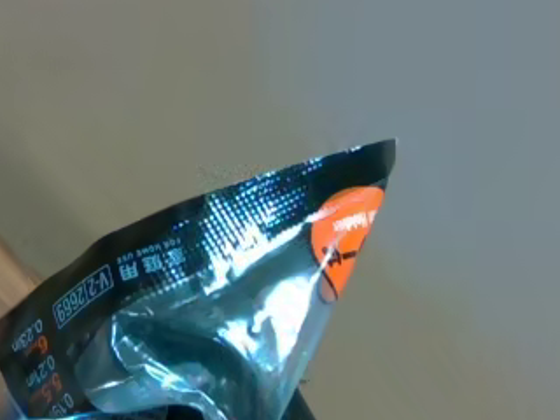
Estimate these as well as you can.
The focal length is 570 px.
Q: Point 553,328 from point 545,296, distance? Measure in mm.
A: About 15 mm, straight-line.
Q: Point 510,34 from point 478,240, distance? Measure in mm.
A: About 74 mm, straight-line.
Q: Point 191,72 from point 228,11, distance? Measure in mm.
A: About 26 mm, straight-line.
Q: please estimate depth for point 228,11
Measure in mm.
A: Looks like 193 mm.
Q: depth from camera for point 478,240
Measure in mm.
A: I'd say 214 mm.
Q: What is the depth value of point 510,34? Measure in mm.
A: I'd say 180 mm.
Q: Is point 501,352 more distant from the camera than 300 mm?
A: No.
Q: How far does point 553,328 lie from the point of view of this shot? Measure in mm.
A: It's about 224 mm away.
